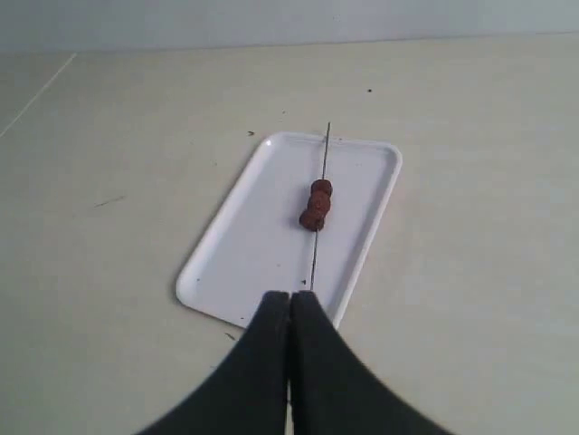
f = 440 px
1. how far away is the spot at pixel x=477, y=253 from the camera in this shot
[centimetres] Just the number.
42
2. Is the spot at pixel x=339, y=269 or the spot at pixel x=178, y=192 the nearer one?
spot at pixel x=339, y=269
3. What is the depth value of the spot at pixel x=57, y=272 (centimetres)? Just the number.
58
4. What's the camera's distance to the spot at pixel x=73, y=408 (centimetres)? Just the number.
45
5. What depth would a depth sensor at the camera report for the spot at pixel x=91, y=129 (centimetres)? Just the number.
77
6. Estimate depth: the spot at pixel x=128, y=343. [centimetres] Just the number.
48
